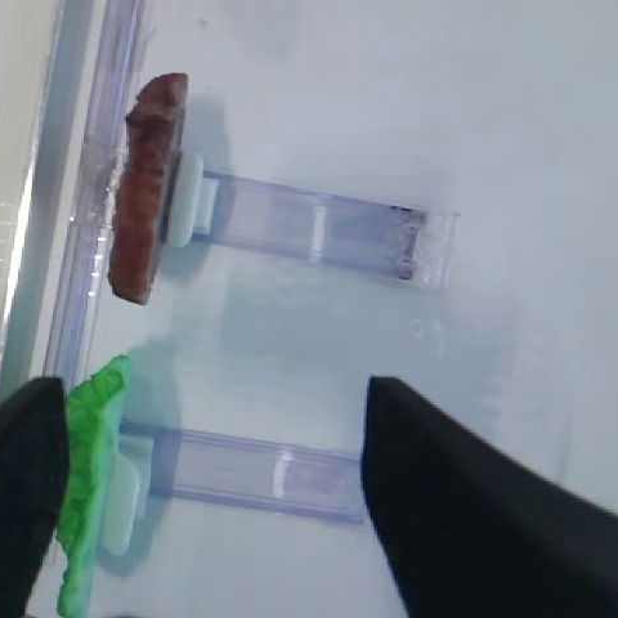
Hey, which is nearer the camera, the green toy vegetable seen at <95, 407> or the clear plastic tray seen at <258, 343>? The green toy vegetable.
